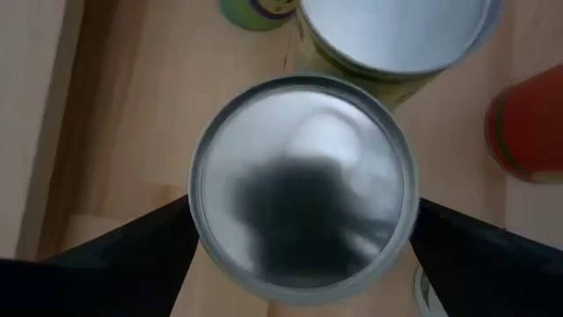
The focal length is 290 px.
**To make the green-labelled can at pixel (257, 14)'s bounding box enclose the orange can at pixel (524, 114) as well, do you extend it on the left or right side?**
right

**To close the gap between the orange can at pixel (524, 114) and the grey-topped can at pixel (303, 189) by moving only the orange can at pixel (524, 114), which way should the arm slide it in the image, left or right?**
left

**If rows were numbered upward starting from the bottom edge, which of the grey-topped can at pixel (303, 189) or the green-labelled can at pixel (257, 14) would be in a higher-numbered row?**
the green-labelled can

